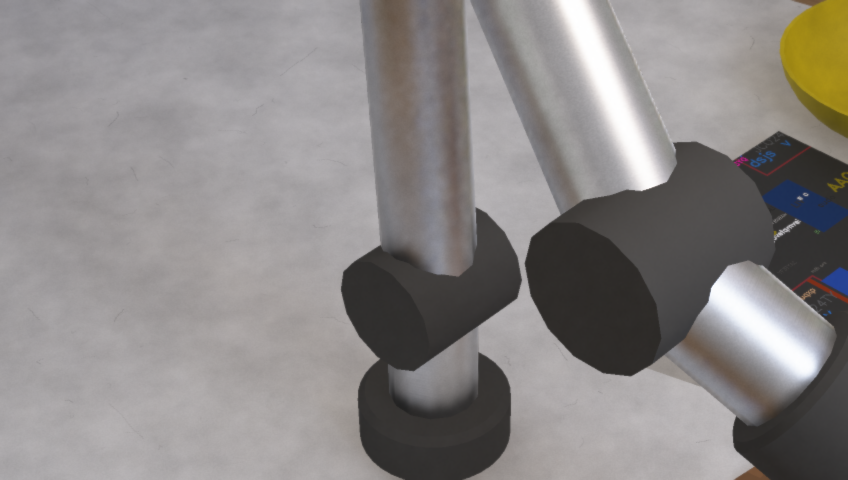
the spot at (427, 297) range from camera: 33 inches
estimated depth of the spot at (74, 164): 45 inches
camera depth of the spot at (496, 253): 34 inches
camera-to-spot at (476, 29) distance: 50 inches
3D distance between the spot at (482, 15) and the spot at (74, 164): 23 inches
